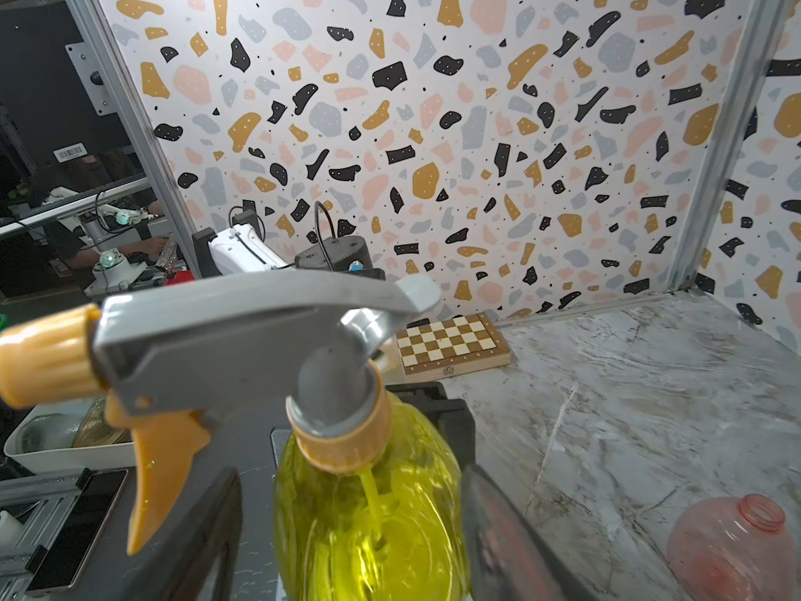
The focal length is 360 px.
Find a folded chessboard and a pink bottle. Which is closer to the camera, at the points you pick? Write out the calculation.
Folded chessboard: at (453, 345), depth ≈ 70.2 cm
Pink bottle: at (730, 548), depth ≈ 35.1 cm
Compare the depths: 35.1 < 70.2
Closer: pink bottle
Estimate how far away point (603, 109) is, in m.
0.637
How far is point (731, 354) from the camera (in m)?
0.607
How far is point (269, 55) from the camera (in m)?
0.588
